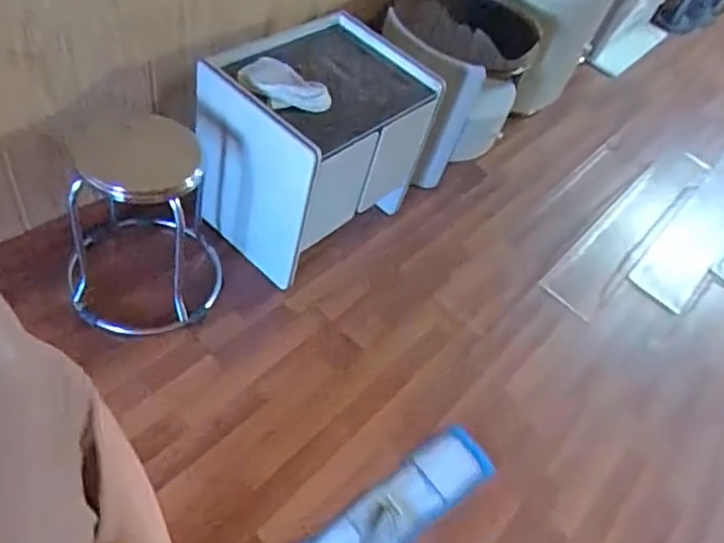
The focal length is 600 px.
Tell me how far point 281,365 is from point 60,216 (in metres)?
0.62

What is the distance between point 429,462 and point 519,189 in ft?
3.62

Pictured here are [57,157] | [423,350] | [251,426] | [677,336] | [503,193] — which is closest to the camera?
[57,157]

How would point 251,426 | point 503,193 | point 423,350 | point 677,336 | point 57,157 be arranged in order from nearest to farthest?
point 57,157
point 251,426
point 423,350
point 677,336
point 503,193

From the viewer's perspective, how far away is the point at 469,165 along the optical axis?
197.6 cm

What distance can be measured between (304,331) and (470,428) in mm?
491

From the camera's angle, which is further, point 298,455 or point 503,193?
point 503,193

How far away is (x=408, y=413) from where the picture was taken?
150.5 centimetres

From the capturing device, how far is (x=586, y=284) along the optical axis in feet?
6.11

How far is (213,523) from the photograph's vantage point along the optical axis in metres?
1.27

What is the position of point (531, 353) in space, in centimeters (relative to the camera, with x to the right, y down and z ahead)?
(47.2, 22.7, 168.1)

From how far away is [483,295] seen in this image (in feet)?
5.74

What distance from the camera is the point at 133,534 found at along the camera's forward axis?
380 millimetres

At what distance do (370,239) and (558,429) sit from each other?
0.74m

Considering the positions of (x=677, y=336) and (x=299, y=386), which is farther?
(x=677, y=336)

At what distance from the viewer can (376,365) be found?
1.57 meters

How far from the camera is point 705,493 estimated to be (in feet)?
4.93

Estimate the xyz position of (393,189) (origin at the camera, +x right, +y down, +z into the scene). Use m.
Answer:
(0.087, -0.228, 1.687)

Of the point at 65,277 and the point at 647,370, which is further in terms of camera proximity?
the point at 647,370

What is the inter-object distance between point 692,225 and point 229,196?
1618 millimetres

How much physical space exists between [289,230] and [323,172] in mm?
228

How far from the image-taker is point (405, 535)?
1287 millimetres

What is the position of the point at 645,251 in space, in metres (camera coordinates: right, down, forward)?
(0.946, -0.066, 2.016)
